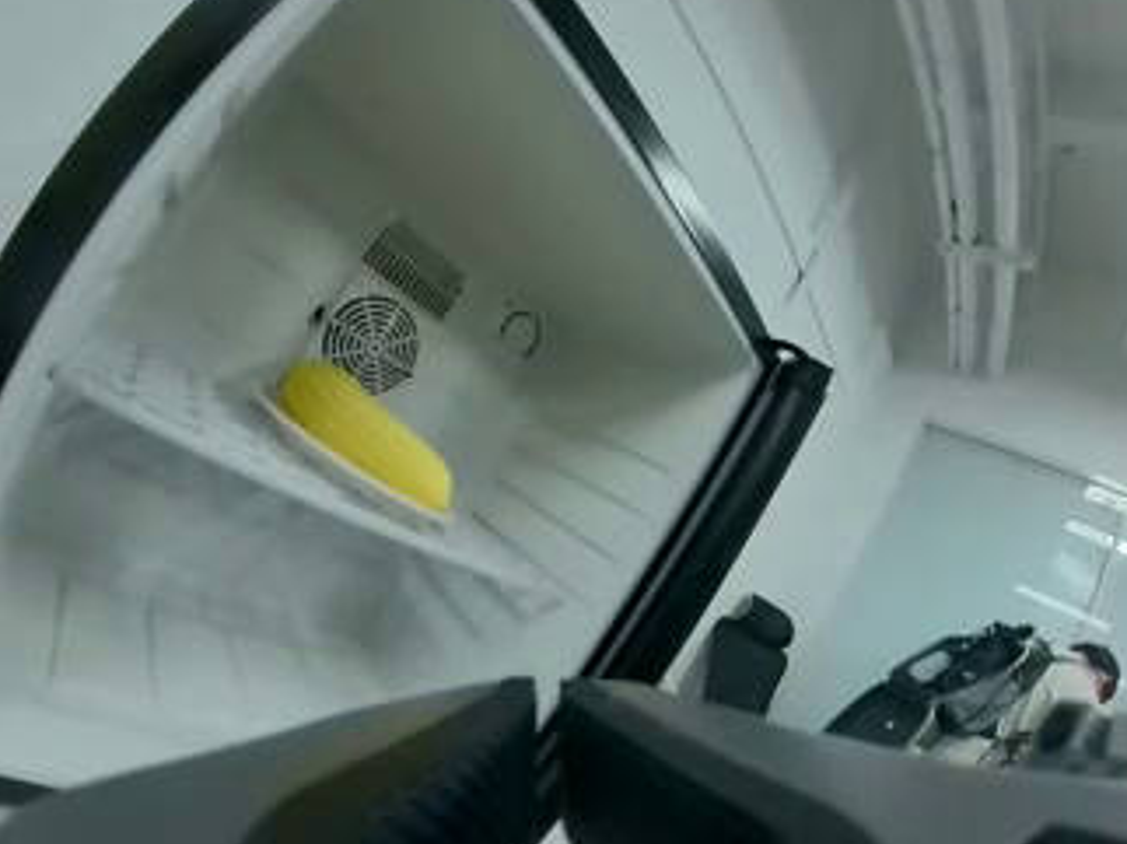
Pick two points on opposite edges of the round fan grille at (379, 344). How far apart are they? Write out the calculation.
Real span: about 7.5 cm
Opposite edges: (341, 306), (408, 373)
Span in the image = sqrt((408 - 341)^2 + (373 - 306)^2) = 95 px
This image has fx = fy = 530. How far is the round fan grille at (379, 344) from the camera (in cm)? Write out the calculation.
Depth = focal length * real span / span in the image = 530 * 7.5 / 95 = 41.8 cm
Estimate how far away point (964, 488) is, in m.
2.346
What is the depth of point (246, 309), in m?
0.341
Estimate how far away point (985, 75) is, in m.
1.208
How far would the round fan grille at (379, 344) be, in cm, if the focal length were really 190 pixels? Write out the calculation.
Depth = focal length * real span / span in the image = 190 * 7.5 / 95 = 15.0 cm
